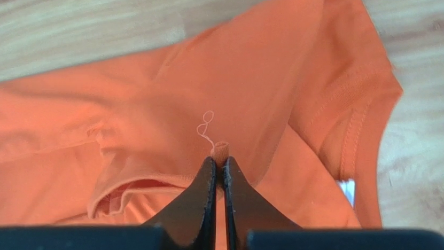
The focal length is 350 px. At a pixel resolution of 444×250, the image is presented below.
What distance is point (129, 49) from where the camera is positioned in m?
0.309

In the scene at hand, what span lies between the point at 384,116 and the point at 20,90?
332 millimetres

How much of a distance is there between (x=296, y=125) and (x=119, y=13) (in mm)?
184

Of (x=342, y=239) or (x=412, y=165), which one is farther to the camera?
(x=412, y=165)

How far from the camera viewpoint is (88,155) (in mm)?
331

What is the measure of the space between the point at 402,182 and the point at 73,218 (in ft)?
0.996

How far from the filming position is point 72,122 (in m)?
0.325

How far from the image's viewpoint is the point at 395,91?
262 mm

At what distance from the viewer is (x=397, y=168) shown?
0.896 ft

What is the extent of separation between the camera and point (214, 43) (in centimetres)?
27.8

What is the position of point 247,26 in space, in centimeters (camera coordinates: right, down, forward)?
(1.9, -7.7, 26.7)

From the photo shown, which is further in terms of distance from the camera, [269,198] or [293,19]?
[269,198]

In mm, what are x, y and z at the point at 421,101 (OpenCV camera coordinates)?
(154, -18, 263)

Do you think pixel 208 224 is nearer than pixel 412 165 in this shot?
Yes

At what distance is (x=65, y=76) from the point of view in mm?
324

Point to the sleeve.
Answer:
(353, 100)

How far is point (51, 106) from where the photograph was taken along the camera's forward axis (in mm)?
326

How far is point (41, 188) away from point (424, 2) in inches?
14.96
